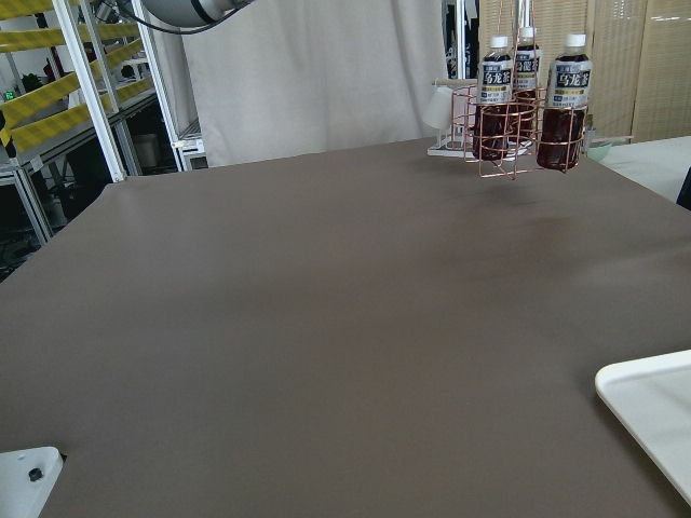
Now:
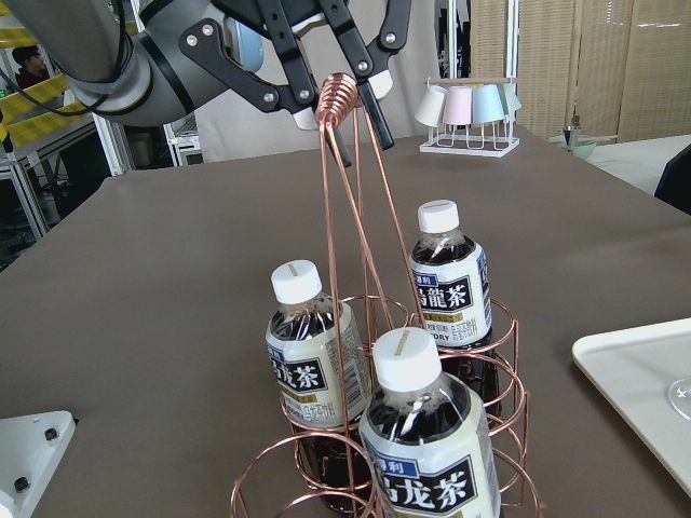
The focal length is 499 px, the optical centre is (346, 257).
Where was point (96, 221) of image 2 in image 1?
[95, 232]
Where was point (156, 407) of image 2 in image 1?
[148, 442]
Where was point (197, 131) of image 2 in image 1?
[200, 133]
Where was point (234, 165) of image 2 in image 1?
[237, 170]
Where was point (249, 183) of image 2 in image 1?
[252, 190]
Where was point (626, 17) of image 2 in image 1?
[640, 12]
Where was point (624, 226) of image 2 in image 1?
[645, 237]
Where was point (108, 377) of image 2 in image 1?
[99, 406]
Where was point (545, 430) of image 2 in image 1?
[568, 474]
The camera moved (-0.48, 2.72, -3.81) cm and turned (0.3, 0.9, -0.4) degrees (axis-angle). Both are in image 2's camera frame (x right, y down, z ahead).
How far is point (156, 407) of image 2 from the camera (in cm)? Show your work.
Same point in image 1: (148, 442)
Lens distortion: small
Without the rotation = (148, 442) rotated by (-0.3, -0.9, 0.4) degrees = (137, 445)
Shift in y = 445 - 407 = 38 px
Pixels from centre = 445 - 257 = 188 px
Depth = (focal length * move down - pixels from centre * move ahead) / shift = (499 * 2.72 - 188 * (-3.81)) / 38 = (1357.28 - (-716.28)) / 38 = 2073.56 / 38 = 54.6 cm
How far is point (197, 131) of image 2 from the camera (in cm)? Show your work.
Same point in image 1: (200, 133)
Lens distortion: small
Without the rotation = (200, 133) rotated by (-0.3, -0.9, 0.4) degrees = (193, 134)
Shift in x = 193 - 197 = -4 px, too small to triangulate
Depth ≈ 214.3 cm
